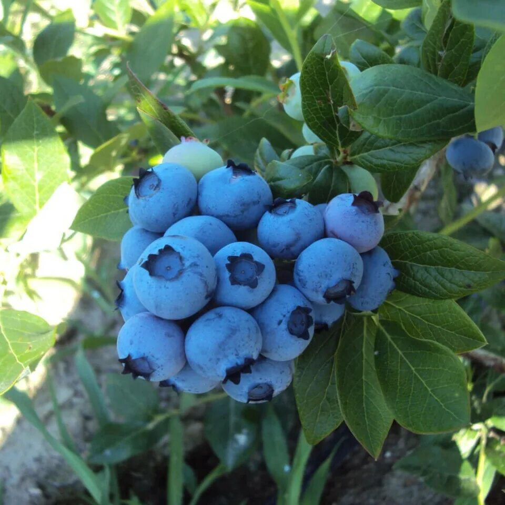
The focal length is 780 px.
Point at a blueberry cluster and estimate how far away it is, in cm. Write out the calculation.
Pixel: (236, 273)
Opposite edges: (119, 296), (380, 248)
Size in pixels = sqrt((380 - 119)^2 + (296 - 248)^2) = 265 px
Physical size ≈ 5.8 cm
Depth = focal length * physical size / size in pixels = 780 * 5.8 / 265 = 17.1 cm
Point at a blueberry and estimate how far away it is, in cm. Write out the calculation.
Pixel: (174, 277)
Opposite edges: (153, 313), (197, 240)
Size in pixels = sqrt((197 - 153)^2 + (313 - 240)^2) = 85 px
Physical size ≈ 1.7 cm
Depth = focal length * physical size / size in pixels = 780 * 1.7 / 85 = 15.6 cm
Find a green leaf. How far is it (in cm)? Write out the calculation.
Pixel: (361, 385)
Opposite edges: (351, 316), (373, 456)
Size in pixels = sqrt((373 - 351)^2 + (456 - 316)^2) = 142 px
Physical size ≈ 3.6 cm
Depth = focal length * physical size / size in pixels = 780 * 3.6 / 142 = 19.8 cm
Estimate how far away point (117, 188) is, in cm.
21.6
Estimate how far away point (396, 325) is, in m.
0.20
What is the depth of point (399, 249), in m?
0.19
